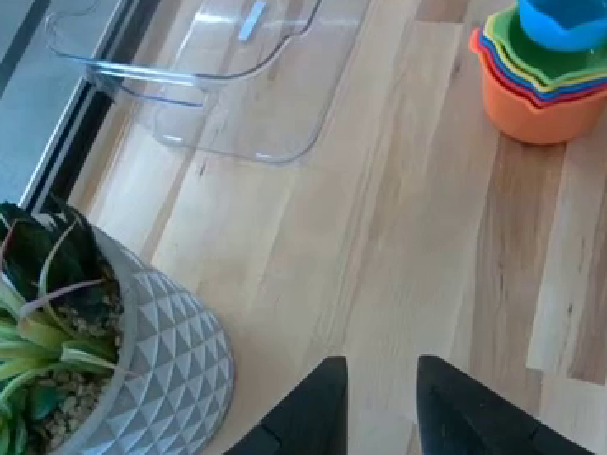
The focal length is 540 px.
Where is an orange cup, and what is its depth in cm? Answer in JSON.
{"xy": [550, 126], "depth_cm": 33.0}
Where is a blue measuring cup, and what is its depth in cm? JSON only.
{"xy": [571, 15], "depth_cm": 29.0}
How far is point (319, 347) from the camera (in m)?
0.346
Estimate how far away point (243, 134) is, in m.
0.414
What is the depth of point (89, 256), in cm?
24.5
